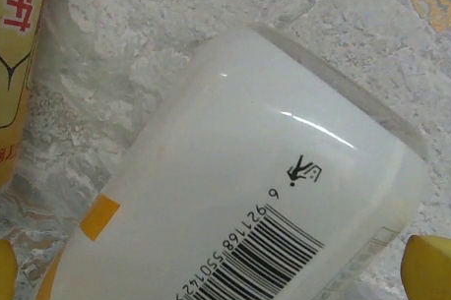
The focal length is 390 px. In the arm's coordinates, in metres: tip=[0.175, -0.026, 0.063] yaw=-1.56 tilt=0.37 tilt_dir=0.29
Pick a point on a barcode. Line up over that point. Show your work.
Barcode: at (257, 270)
Going straight down, the gripper lands at: (206, 259)
Gap right in the picture ≈ 0.012 m
Gap up in the picture ≈ 0.007 m, ignoring height (the point only appears below the landing spot because of the viewpoint)
Picture right, in the arm's axes = (cos(yaw), sin(yaw)) = (cos(-1.56), sin(-1.56)) = (0.011, -1.000)
Picture up, in the arm's axes = (-sin(yaw), cos(yaw)) = (1.000, 0.011)
Move = gap right × picture right + gap up × picture up = 0.012 × (0.011, -1.000) + 0.007 × (1.000, 0.011) = (0.007, -0.012) m
Target = tip + move = (0.175, -0.026) + (0.007, -0.012) = (0.182, -0.038) m
Length of the move = √(0.007² + (-0.012)²) = 0.014 m
Lined up already (within 0.02 m)? 0.014 < 0.02, so yes
